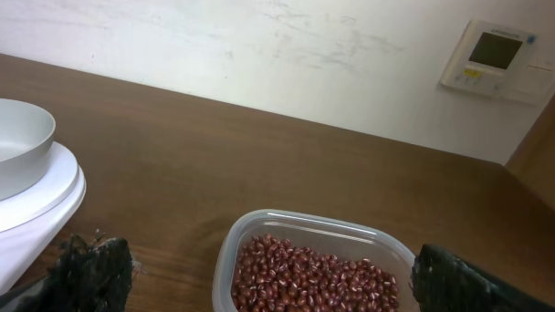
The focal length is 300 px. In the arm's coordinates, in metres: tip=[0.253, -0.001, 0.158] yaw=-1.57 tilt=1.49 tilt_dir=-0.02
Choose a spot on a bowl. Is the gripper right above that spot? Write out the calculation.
Bowl: pixel (20, 123)
Going straight down, the gripper lands: below the image
Gap right in the image ≈ -0.240 m
Gap up in the image ≈ 0.198 m
Image right, in the arm's axes = (cos(yaw), sin(yaw)) = (cos(-1.57), sin(-1.57)) = (0.001, -1.000)
Image up, in the arm's axes = (-sin(yaw), cos(yaw)) = (1.000, 0.001)
Move = gap right · image right + gap up · image up = -0.240 · (0.001, -1.000) + 0.198 · (1.000, 0.001) = (0.198, 0.240) m
Target = tip + move = (0.253, -0.001) + (0.198, 0.240) = (0.451, 0.239) m
Length of the move = √(0.198² + 0.240²) = 0.311 m
Lined up (within 0.02 m)? 0.311 ≥ 0.02, so no
